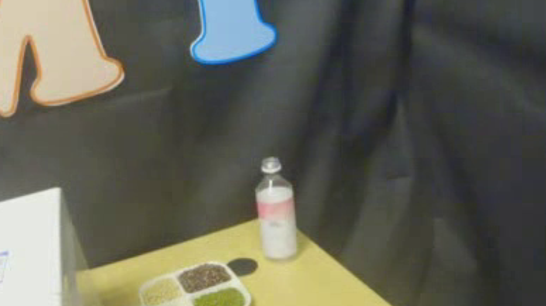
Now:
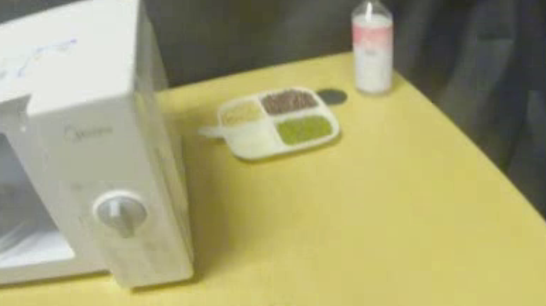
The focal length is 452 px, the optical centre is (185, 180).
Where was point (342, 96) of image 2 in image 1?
[252, 265]
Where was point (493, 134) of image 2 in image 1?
[398, 275]
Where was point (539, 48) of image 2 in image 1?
[439, 178]
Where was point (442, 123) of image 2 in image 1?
[347, 279]
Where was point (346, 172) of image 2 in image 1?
out of view
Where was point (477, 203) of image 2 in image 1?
out of view
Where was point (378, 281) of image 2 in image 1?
out of view
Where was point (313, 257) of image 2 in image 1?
out of view
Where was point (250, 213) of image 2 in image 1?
out of view
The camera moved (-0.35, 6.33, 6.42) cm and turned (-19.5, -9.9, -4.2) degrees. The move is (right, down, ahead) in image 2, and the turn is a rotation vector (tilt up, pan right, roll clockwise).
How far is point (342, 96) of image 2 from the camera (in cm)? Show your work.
In image 1: (252, 265)
Lens distortion: too large to triangulate
Depth by eye ≈ 64.7 cm
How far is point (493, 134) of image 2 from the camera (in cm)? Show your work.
In image 1: (398, 275)
Lens distortion: too large to triangulate
Depth by eye ≈ 81.5 cm
